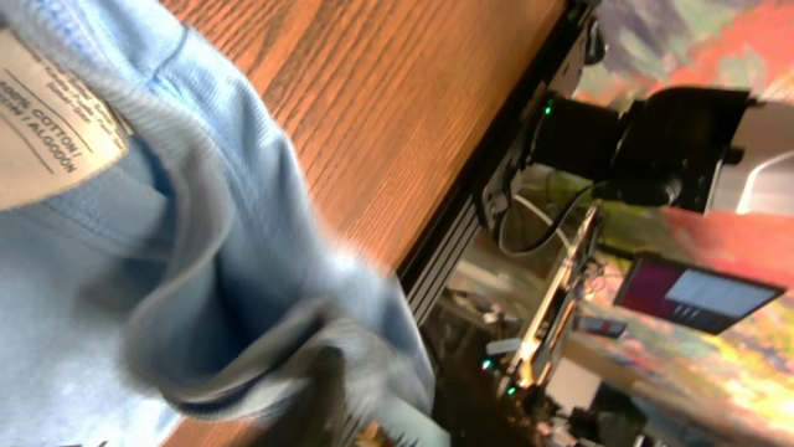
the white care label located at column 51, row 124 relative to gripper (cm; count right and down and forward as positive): (-8.8, -5.0, 3.2)
